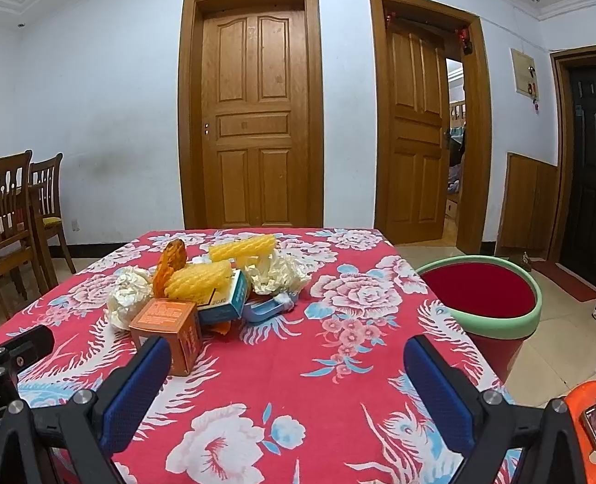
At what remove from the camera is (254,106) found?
6.125 feet

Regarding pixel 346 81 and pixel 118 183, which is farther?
pixel 118 183

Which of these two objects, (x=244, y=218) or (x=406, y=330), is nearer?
(x=406, y=330)

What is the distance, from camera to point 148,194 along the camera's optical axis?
183.3cm

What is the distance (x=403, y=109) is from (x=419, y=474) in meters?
2.29

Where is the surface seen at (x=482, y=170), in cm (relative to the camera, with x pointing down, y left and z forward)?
(-57.1, -142.4, 180.0)

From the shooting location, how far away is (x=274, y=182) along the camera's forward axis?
202.9 centimetres

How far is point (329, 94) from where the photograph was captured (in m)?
1.65

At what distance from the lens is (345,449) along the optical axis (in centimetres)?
13.5

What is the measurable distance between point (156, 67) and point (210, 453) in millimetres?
2198

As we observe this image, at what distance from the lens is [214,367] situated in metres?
0.20

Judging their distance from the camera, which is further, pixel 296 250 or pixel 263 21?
pixel 263 21

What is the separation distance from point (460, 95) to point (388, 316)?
404.7cm

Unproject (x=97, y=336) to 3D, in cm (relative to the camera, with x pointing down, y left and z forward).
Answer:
(9.4, 20.4, 22.3)

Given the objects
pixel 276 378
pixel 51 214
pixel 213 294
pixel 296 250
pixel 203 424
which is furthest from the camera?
pixel 51 214

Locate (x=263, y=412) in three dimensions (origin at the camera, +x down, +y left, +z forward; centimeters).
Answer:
(11.4, 2.2, 16.3)

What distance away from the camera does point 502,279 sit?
428 mm

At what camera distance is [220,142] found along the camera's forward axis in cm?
194.0

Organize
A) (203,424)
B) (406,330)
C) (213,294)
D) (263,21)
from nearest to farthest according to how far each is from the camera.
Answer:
1. (203,424)
2. (213,294)
3. (406,330)
4. (263,21)

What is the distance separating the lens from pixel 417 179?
218.4 centimetres

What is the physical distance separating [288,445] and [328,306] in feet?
0.59

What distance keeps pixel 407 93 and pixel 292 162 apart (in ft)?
3.62

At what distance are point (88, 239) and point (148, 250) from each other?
2.07 m
